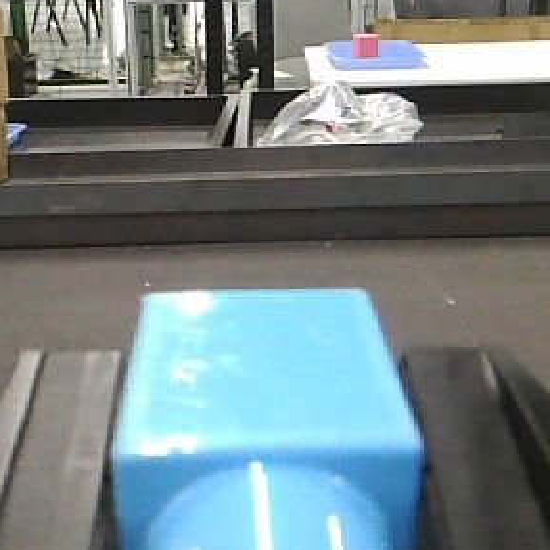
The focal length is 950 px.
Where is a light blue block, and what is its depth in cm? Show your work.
Pixel: (269, 453)
Edge pixels: (114, 470), (420, 470)
Apparent size = 420 - 114 = 306 px
Physical size ~ 2.7 cm
Depth = focal length * physical size / apparent size = 950 * 2.7 / 306 = 8.4 cm
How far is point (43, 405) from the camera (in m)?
0.097
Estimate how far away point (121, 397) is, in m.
0.094
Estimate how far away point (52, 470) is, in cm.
8.8
